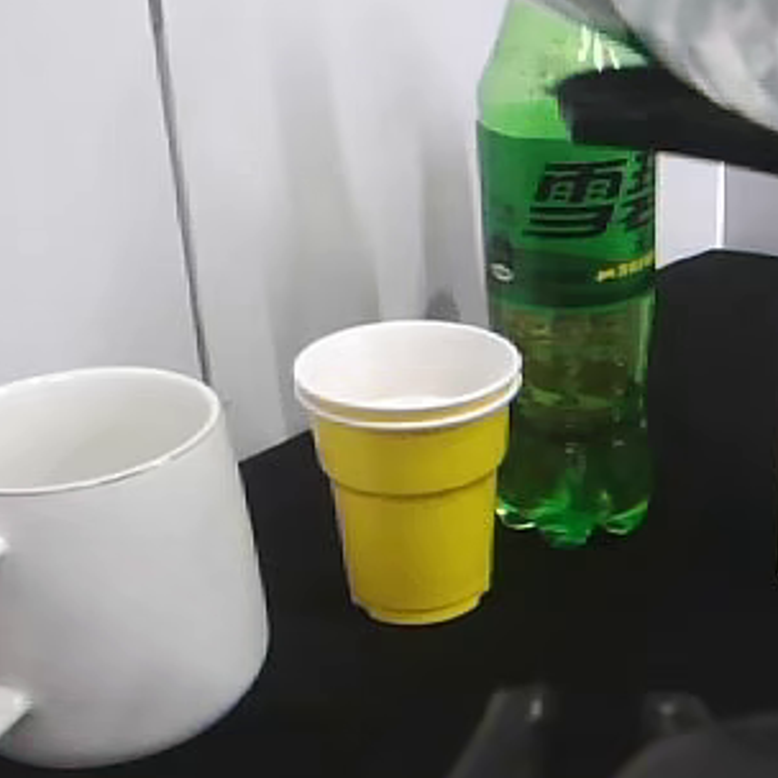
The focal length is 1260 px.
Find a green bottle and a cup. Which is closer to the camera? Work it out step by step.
Green bottle: at (569, 213), depth ≈ 42.1 cm
Cup: at (80, 628), depth ≈ 33.9 cm
Comparison: 33.9 < 42.1
Closer to the camera: cup
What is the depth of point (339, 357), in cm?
43.2
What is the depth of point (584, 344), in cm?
44.6
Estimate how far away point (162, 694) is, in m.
0.358
